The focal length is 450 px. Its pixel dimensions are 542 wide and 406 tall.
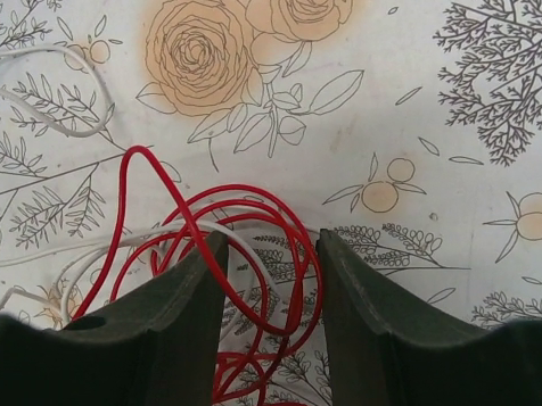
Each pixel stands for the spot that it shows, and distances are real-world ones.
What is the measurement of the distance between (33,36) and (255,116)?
0.297 ft

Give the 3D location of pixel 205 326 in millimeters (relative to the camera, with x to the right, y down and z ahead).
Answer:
(-15, 29, 106)

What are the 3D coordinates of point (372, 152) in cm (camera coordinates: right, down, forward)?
(3.3, -1.6, 14.3)

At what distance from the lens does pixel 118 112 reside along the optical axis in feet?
0.530

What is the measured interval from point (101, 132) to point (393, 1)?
0.111 meters

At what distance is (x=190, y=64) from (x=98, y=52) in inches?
1.42

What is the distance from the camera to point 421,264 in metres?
0.147

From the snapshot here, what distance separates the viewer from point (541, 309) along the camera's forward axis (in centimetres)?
14.0

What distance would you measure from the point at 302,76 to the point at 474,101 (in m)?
0.053

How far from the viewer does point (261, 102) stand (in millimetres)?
148

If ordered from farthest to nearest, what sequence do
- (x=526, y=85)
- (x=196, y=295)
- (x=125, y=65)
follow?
(x=125, y=65), (x=526, y=85), (x=196, y=295)

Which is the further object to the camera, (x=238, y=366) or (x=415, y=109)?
(x=238, y=366)

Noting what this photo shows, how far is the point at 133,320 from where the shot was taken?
78 mm

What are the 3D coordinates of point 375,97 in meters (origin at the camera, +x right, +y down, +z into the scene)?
(0.033, -0.033, 0.139)

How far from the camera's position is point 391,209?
0.145m

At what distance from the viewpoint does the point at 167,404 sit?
73 mm

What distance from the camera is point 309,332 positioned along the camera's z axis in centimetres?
16.1

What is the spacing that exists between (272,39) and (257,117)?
26 millimetres

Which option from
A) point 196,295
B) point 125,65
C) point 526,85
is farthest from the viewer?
point 125,65

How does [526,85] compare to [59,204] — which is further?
[59,204]

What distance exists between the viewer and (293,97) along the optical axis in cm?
14.5

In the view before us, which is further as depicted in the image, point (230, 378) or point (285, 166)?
point (230, 378)

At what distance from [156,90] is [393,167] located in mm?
85
